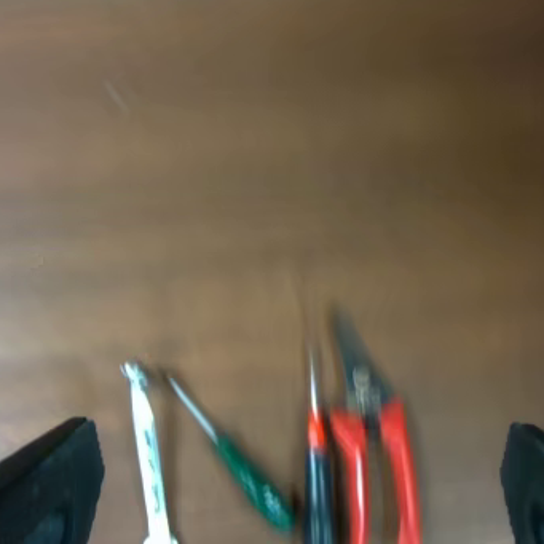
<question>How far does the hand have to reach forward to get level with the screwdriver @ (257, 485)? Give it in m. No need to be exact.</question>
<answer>About 0.17 metres.</answer>
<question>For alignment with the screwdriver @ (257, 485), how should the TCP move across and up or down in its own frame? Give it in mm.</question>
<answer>28 millimetres to the left, 201 millimetres down.</answer>
